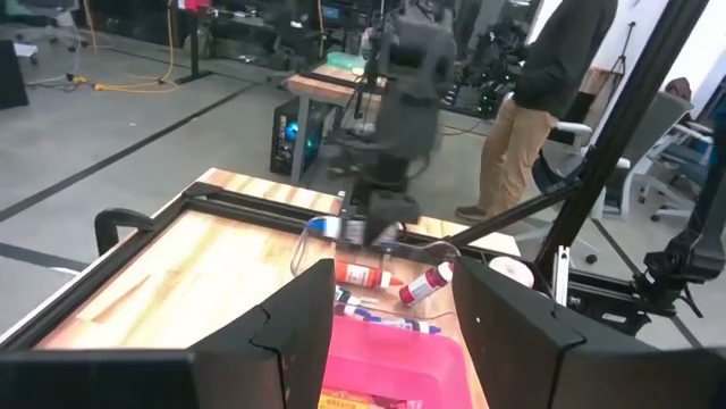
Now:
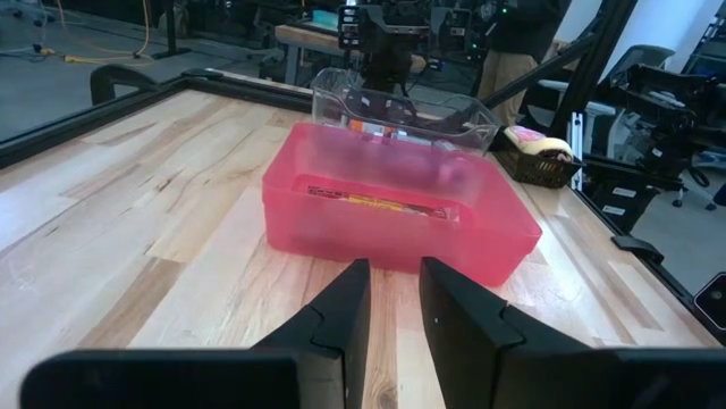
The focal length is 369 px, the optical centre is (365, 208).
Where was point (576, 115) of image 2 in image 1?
[562, 249]
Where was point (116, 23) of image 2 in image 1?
[143, 46]
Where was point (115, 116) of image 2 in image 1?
[112, 272]
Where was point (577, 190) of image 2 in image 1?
hidden
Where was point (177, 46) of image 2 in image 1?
[200, 69]
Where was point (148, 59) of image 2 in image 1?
[171, 85]
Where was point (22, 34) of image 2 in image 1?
[56, 61]
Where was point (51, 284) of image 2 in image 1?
out of view
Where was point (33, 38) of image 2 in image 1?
[66, 65]
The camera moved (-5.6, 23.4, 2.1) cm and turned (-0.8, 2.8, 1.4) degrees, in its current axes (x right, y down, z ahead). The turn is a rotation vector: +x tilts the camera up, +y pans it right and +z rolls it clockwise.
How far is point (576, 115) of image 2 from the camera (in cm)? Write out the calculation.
Same point in image 1: (562, 249)
Lens distortion: small
Corrected for the turn = (562, 249) rotated by (0.8, -2.8, -1.4) degrees = (540, 238)
Parallax in y = 238 - 115 = 123 px
Pixels from centre = 238 - 208 = 30 px
Depth = (focal length × move down - pixels from centre × move ahead) / parallax = (369 × 23.4 - 30 × 2.1) / 123 = (8634.6 - 63) / 123 = 8571.6 / 123 = 69.7 cm
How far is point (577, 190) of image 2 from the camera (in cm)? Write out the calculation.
Same point in image 1: hidden, so can't triangulate
Estimated depth ≈ 64.0 cm
